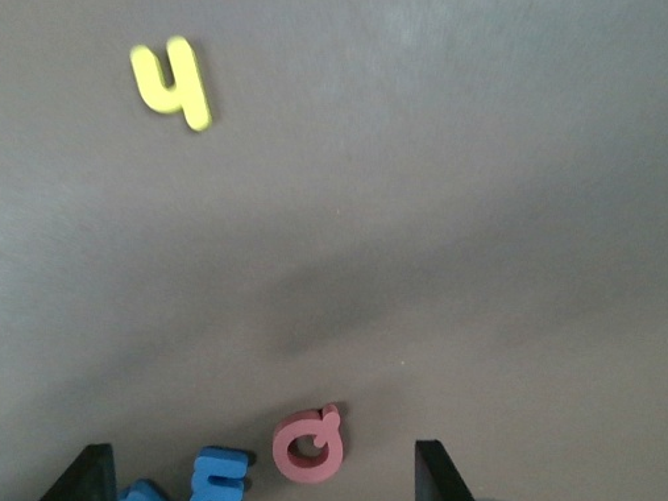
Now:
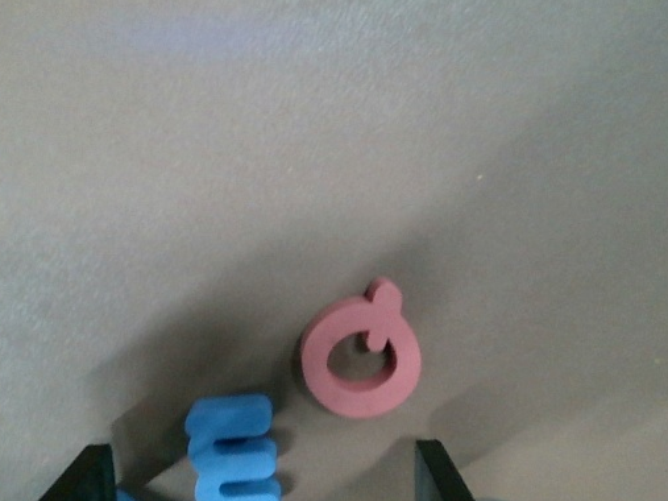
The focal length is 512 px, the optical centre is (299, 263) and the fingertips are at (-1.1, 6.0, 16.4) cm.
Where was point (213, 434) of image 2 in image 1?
[209, 471]
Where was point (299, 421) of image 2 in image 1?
[262, 474]
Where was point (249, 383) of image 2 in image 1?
[238, 445]
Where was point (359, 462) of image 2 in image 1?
out of view
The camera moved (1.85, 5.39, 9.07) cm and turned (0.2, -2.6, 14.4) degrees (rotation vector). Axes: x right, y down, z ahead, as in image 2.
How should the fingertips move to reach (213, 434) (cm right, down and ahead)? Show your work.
Same point in image 1: (209, 471)
Lens distortion: small
Corrected for the turn = (209, 471) rotated by (-0.2, 2.6, -14.4) degrees = (287, 485)
Parallax in x = 287 − 213 = 74 px
Pixels from centre = 287 − 299 = -12 px
Depth = (focal length × move right − pixels from centre × move ahead) ÷ parallax = (512 × 1.85 − (-12) × 9.07) ÷ 74 = (947.2 − (-108.84)) ÷ 74 = 1056.04 ÷ 74 = 14.3 cm
Right of the camera = (x − centre x) × depth ÷ focal length = (213 − 299) × 14.3 ÷ 512 = -2.4 cm
Down from the camera = (y − centre y) × depth ÷ focal length = (434 − 263) × 14.3 ÷ 512 = 4.8 cm
Offset = (right, down, depth) − fingertips = (-2.4, 4.8, 14.3) − (-1.1, 6.0, 16.4) = (-1.3, -1.2, -2.1) cm
Between the fingers? maybe
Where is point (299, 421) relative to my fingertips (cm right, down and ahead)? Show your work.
Same point in image 1: (262, 474)
Lens distortion: small
Corrected for the turn = (262, 474) rotated by (-0.2, 2.6, -14.4) degrees = (339, 476)
Parallax in y = 476 − 421 = 55 px
Pixels from centre = 476 − 263 = 213 px
Depth = (focal length × move down − pixels from centre × move ahead) ÷ parallax = (512 × 5.39 − 213 × 9.07) ÷ 55 = (2759.68 − 1931.91) ÷ 55 = 827.77 ÷ 55 = 15.1 cm
Right of the camera = (x − centre x) × depth ÷ focal length = (299 − 299) × 15.1 ÷ 512 = 0.0 cm
Down from the camera = (y − centre y) × depth ÷ focal length = (421 − 263) × 15.1 ÷ 512 = 4.7 cm
Offset = (right, down, depth) − fingertips = (0.0, 4.7, 15.1) − (-1.1, 6.0, 16.4) = (1.1, -1.3, -1.3) cm
Between the fingers? maybe
